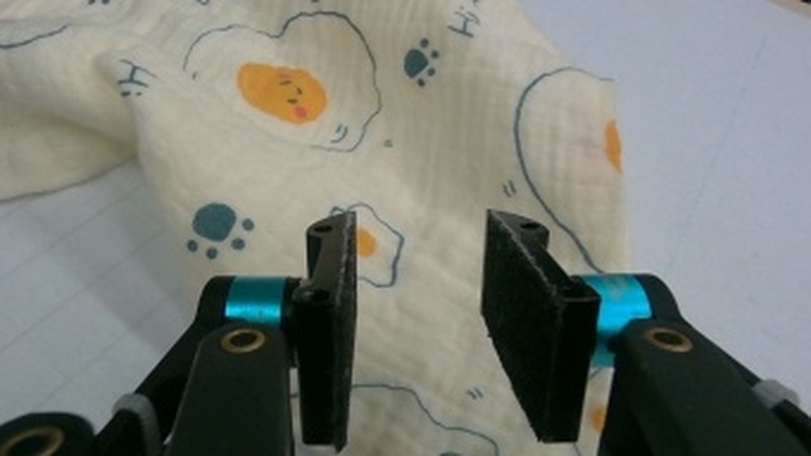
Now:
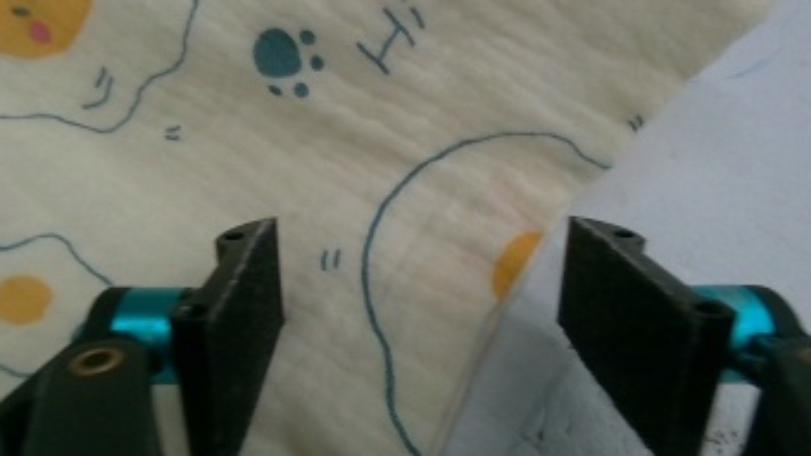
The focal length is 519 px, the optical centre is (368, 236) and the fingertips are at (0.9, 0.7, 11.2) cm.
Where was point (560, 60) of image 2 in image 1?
[391, 80]
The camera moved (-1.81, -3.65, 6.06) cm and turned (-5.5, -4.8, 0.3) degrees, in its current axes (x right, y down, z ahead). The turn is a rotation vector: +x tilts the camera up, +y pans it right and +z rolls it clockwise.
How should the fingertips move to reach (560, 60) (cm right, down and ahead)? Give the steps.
Same point in image 1: (391, 80)
Lens distortion: small
With the camera's turn undone = (391, 80) rotated by (5.5, 4.8, -0.3) degrees = (435, 22)
Shift in x = 435 − 560 = -125 px
Pixels from centre = 435 − 368 = 67 px
Depth = (focal length × move right − pixels from centre × move ahead) ÷ shift = (519 × (-1.81) − 67 × 6.06) ÷ (-125) = (-939.39 − 406.02) ÷ (-125) = -1345.41 ÷ (-125) = 10.8 cm
Right of the camera = (x − centre x) × depth ÷ focal length = (560 − 368) × 10.8 ÷ 519 = 4.0 cm
Down from the camera = (y − centre y) × depth ÷ focal length = (60 − 236) × 10.8 ÷ 519 = -3.7 cm
From the fingertips = (right, down, depth) − fingertips = (4.0, -3.7, 10.8) − (0.9, 0.7, 11.2) = (3.1, -4.4, -0.4) cm
Is that point where the fingertips would close? no
